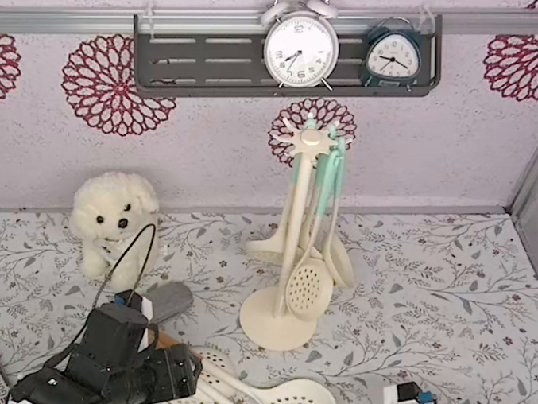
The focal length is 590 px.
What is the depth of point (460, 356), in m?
1.02
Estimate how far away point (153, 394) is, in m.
0.74
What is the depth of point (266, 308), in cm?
107.8
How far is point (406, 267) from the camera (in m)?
1.15
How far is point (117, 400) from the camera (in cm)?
67.0
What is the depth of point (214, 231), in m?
1.21
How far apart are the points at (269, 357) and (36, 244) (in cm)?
52.3
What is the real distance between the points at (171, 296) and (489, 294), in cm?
59.7
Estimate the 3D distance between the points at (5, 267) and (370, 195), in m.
0.77
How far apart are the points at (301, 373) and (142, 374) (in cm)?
37.4
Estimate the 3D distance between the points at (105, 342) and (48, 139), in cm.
64.8
